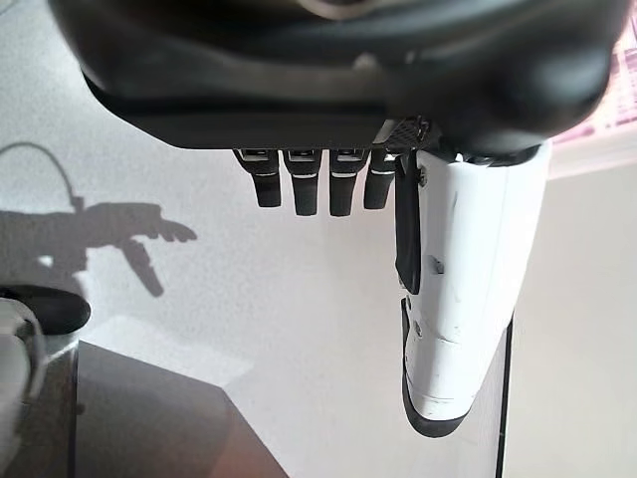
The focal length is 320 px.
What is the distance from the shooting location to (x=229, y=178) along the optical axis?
0.649 metres

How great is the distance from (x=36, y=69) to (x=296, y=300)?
58.7cm

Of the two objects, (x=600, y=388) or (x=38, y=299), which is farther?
(x=600, y=388)

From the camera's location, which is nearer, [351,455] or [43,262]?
[43,262]

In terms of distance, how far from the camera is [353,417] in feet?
2.694

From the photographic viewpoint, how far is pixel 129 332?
51.3cm

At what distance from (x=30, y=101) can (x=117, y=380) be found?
1.349 ft

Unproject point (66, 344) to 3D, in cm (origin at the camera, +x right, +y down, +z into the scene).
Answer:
(-37.2, 15.6, 45.9)

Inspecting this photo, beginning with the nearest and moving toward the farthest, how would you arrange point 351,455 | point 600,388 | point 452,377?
1. point 452,377
2. point 351,455
3. point 600,388

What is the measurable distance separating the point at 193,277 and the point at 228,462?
0.313 m

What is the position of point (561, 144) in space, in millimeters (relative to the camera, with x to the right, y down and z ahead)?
(1253, -478, 1720)

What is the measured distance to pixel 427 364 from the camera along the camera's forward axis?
0.083 metres

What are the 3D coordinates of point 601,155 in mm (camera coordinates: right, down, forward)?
(1336, -383, 1564)

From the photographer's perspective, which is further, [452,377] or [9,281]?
[9,281]

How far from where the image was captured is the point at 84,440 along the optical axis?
281 mm

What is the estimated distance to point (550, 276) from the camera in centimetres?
150.2

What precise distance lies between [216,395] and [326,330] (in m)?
0.293

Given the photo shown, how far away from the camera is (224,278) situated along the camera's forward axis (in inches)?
24.50

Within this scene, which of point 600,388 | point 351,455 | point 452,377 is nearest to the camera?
point 452,377

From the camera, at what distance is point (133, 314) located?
20.40 inches

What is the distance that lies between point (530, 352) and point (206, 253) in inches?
58.85

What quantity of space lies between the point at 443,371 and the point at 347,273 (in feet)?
2.528

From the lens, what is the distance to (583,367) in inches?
50.74
